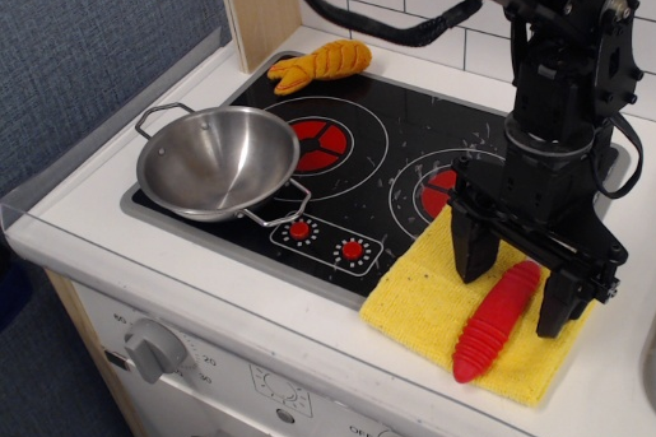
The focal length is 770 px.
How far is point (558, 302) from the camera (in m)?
0.37
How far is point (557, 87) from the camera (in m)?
0.32
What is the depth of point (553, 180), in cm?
34.6
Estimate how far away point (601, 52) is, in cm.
30.0
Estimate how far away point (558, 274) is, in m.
0.36
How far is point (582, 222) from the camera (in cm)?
36.7
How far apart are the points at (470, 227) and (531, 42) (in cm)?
10.1
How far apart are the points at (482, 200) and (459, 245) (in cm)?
2.8
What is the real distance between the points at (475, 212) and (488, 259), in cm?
4.1
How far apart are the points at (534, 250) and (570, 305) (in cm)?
3.3
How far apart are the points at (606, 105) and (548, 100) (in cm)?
2.5
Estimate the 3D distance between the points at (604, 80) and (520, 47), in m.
0.04
